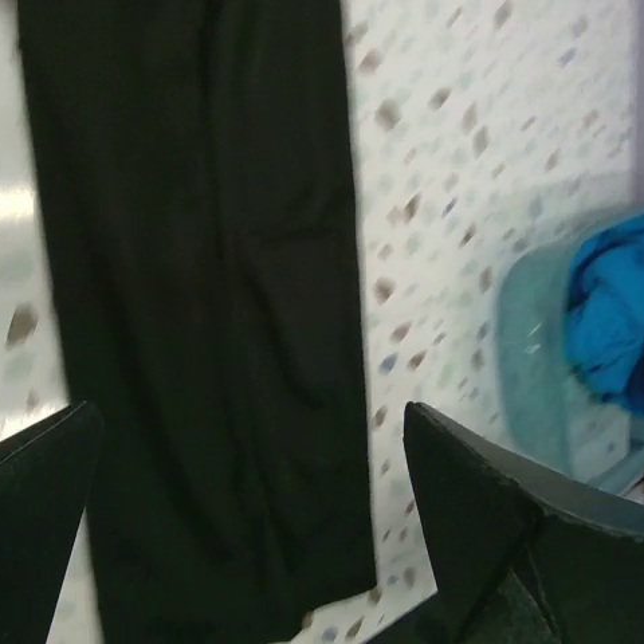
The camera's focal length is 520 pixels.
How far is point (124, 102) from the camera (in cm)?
26.9
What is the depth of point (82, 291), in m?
0.27
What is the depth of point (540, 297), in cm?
51.4
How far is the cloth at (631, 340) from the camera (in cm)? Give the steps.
Physical span: about 20.7 cm
Endpoints: (631, 219), (631, 412)
Apparent span = 412 - 219 = 193 px
Distance = focal length * physical span / apparent span = 520 * 20.7 / 193 = 55.8 cm
